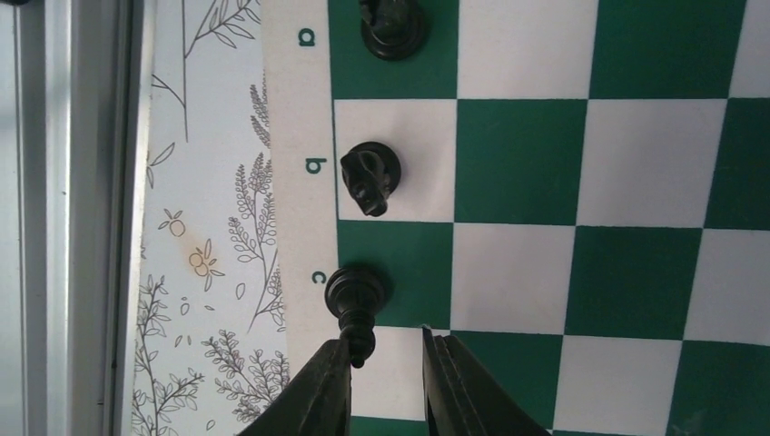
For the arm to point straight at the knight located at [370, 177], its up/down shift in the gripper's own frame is 1.6 in up.
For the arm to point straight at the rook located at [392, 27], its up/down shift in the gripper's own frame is 2.9 in up.
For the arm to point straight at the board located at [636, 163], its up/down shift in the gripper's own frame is 1.5 in up.
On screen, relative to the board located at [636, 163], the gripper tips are lower.
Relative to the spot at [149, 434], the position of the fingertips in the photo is higher.
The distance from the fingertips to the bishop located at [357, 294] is 1.3 in.
